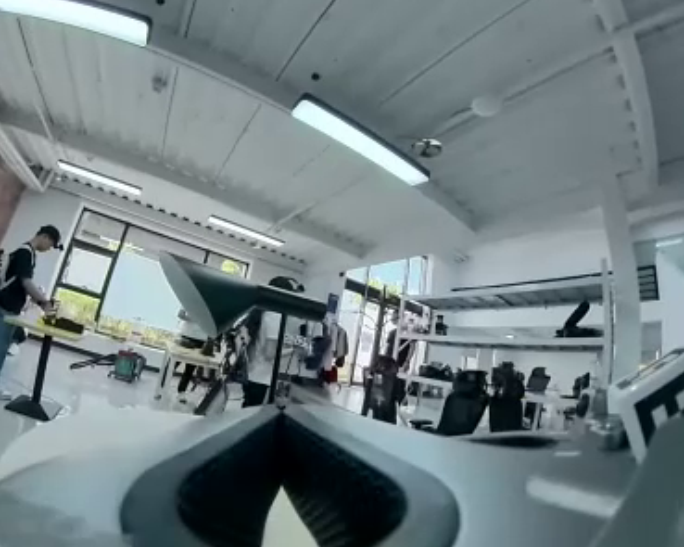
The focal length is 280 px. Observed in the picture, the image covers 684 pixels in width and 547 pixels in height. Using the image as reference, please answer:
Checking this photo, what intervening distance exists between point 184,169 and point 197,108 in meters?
1.061

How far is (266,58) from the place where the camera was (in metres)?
1.421

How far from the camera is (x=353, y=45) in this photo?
134.3 cm

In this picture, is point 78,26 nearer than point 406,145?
Yes

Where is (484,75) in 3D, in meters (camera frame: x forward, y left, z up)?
(1.433, -0.906, 1.137)

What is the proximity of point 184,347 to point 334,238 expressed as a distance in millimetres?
2430

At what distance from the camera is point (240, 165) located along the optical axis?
255.8 cm

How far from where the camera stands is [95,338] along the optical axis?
313.1 centimetres

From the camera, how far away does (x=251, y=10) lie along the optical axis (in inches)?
43.40

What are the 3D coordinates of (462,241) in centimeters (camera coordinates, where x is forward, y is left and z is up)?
(323.1, -139.1, 34.8)

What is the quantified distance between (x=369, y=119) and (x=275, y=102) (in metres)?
0.706

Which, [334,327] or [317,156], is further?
[334,327]

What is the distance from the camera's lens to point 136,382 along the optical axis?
2.798 m

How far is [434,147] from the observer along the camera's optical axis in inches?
65.38

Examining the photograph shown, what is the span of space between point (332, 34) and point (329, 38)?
0.101 feet

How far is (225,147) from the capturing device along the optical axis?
228.6 centimetres

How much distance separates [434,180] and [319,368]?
3.721 m

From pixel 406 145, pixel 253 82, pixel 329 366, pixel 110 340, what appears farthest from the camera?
pixel 329 366

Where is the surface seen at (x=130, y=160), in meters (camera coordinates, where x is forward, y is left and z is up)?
(2.339, 2.254, 1.264)

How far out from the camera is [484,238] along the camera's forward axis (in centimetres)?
301.6

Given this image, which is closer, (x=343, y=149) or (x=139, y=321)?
(x=343, y=149)

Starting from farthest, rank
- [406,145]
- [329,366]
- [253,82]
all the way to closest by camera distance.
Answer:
[329,366] > [406,145] > [253,82]

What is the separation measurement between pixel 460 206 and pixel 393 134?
3.933ft
